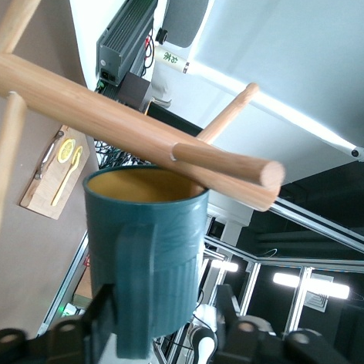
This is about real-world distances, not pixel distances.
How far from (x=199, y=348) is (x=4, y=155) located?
3.873 feet

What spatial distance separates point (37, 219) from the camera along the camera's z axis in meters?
0.79

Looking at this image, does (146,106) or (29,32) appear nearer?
(29,32)

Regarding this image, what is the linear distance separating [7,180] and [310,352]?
0.487 ft

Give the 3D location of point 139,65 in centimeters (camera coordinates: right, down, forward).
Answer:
(-13.3, -36.5, 93.6)

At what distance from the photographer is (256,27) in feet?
8.22

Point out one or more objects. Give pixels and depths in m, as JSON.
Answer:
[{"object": "handle", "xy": [132, 283], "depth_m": 0.148}, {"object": "peg", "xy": [225, 161], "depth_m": 0.138}, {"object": "pole", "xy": [90, 99], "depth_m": 0.164}, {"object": "cup", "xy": [144, 252], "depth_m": 0.149}]

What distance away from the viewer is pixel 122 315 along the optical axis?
15.3cm

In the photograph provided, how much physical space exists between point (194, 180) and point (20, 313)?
1.17m

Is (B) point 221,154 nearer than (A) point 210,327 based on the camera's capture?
Yes

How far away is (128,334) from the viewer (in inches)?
6.05

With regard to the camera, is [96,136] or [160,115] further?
[160,115]

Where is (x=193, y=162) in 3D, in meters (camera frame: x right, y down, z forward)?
(0.006, -0.010, 0.158)

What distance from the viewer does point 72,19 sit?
0.50 meters

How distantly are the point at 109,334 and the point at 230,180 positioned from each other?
0.10 meters

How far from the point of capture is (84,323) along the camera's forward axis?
118 millimetres

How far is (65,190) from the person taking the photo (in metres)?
0.87

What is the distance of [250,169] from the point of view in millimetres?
129
